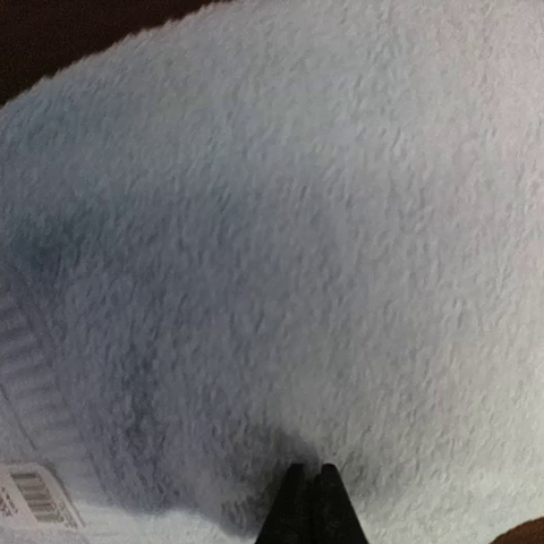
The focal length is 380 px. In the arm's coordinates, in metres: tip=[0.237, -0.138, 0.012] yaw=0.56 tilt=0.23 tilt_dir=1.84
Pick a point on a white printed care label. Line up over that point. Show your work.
White printed care label: pixel (22, 495)
Where the gripper would land: (311, 481)
Error right in the picture ≈ -0.097 m
Error up in the picture ≈ -0.018 m
Picture right, in the arm's axes = (cos(yaw), sin(yaw)) = (cos(0.56), sin(0.56)) = (0.847, 0.531)
Picture up, in the arm's axes = (-sin(yaw), cos(yaw)) = (-0.531, 0.847)
Move = error right × picture right + error up × picture up = -0.097 × (0.847, 0.531) + (-0.018) × (-0.531, 0.847) = (-0.073, -0.067) m
Goal = tip + move = (0.237, -0.138) + (-0.073, -0.067) = (0.164, -0.205) m
Length of the move = √((-0.073)² + (-0.067)²) = 0.099 m
Lined up already (within 0.02 m)? 0.099 ≥ 0.02, so no
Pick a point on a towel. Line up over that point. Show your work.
Towel: pixel (347, 232)
Where the gripper would land: (311, 481)
Error right in the picture ≈ 0.007 m
Error up in the picture ≈ 0.065 m
Picture right, in the arm's axes = (cos(yaw), sin(yaw)) = (cos(0.56), sin(0.56)) = (0.847, 0.531)
Picture up, in the arm's axes = (-sin(yaw), cos(yaw)) = (-0.531, 0.847)
Move = error right × picture right + error up × picture up = 0.007 × (0.847, 0.531) + 0.065 × (-0.531, 0.847) = (-0.029, 0.059) m
Goal = tip + move = (0.237, -0.138) + (-0.029, 0.059) = (0.208, -0.079) m
Length of the move = √((-0.029)² + 0.059²) = 0.066 m
Lined up already (within 0.02 m)? 0.066 ≥ 0.02, so no
